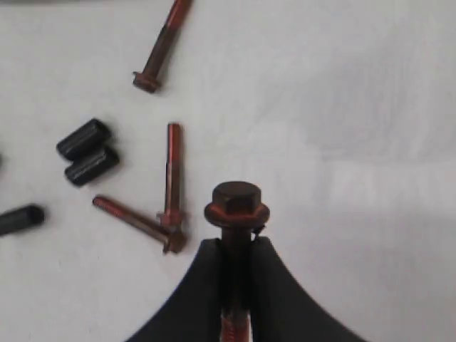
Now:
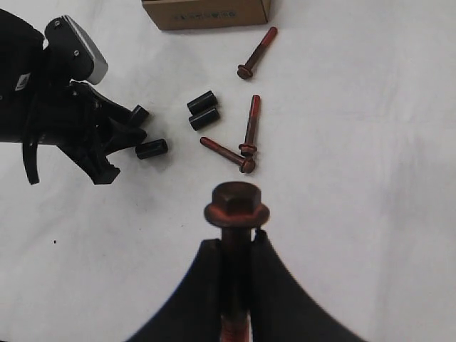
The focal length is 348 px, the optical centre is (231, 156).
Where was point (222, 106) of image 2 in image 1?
[119, 140]
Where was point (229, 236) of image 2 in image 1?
on the gripper
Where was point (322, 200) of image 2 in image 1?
hidden
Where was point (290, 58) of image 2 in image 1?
[218, 48]
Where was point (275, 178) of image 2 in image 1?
hidden
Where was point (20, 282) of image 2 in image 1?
out of view
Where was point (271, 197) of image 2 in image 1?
hidden
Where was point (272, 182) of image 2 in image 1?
hidden
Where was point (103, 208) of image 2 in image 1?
out of view
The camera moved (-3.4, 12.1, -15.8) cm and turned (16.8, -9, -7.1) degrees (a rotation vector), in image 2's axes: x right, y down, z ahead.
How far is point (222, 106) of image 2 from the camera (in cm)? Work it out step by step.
Match in image 1: (119, 140)
Lens distortion: small
Without the rotation = (119, 140) rotated by (-16.8, 9, 7.1) degrees = (172, 232)
Parallax in y = 232 − 106 = 126 px
Pixels from centre = 232 − 156 = 76 px
Depth = (focal length × move down − pixels from centre × move ahead) / parallax = (348 × 12.1 − 76 × (-15.8)) / 126 = (4210.8 − (-1200.8)) / 126 = 5411.6 / 126 = 42.9 cm
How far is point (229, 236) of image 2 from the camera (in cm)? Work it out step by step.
Match in image 1: it moves with the camera, so can't triangulate
Depth by eye ≈ 10.2 cm
